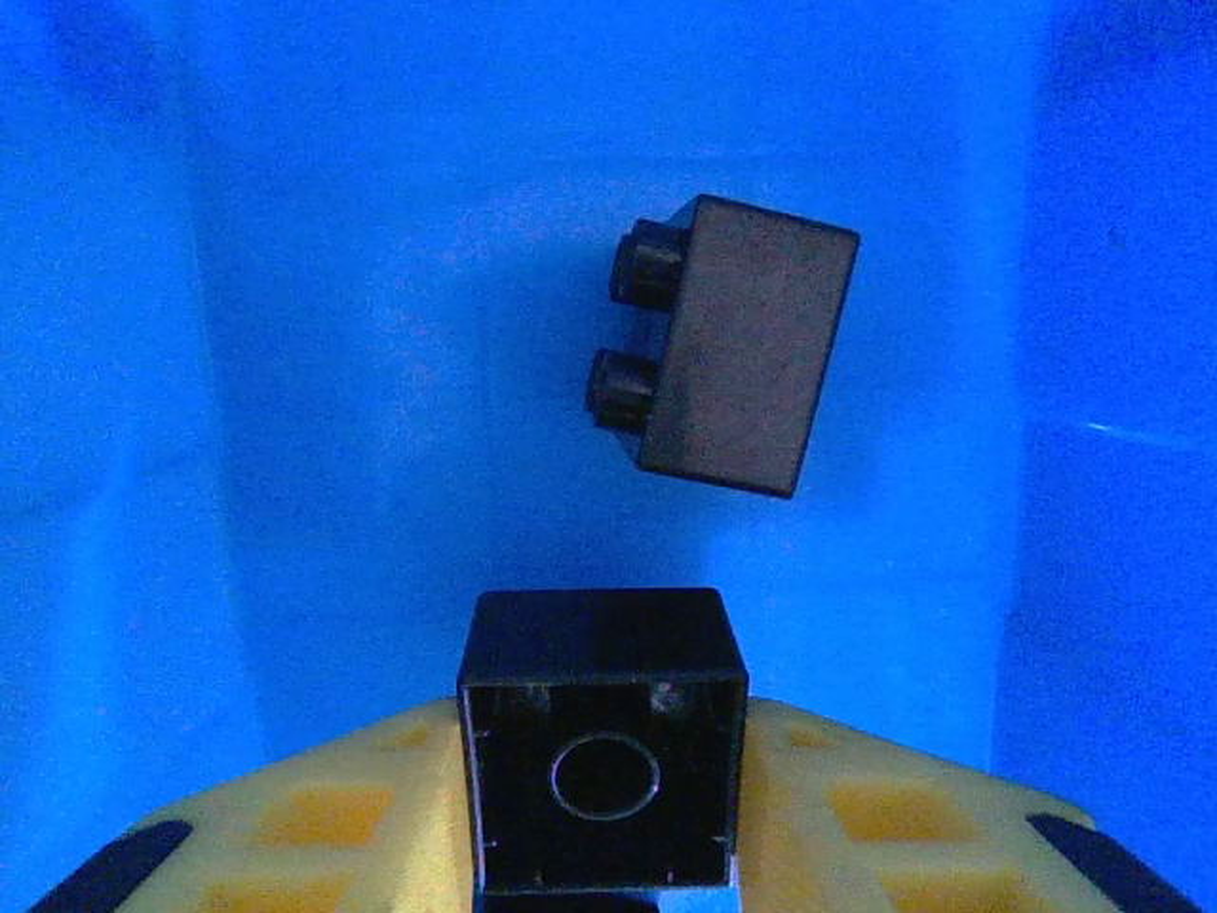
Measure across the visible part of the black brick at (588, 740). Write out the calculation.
True size ~ 3.1 cm
Endpoints: (465, 747), (743, 733)
Size in pixels = sqrt((743 - 465)**2 + (747 - 733)**2) = 278 px
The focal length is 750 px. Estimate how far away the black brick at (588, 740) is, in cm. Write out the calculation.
Distance from the camera = focal length * true size / size in pixels = 750 * 3.1 / 278 = 8.4 cm
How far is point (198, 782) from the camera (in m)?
0.106
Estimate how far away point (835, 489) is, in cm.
12.1
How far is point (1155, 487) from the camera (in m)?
0.101
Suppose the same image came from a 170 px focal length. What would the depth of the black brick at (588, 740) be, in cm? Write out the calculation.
Distance from the camera = focal length * true size / size in pixels = 170 * 3.1 / 278 = 1.9 cm
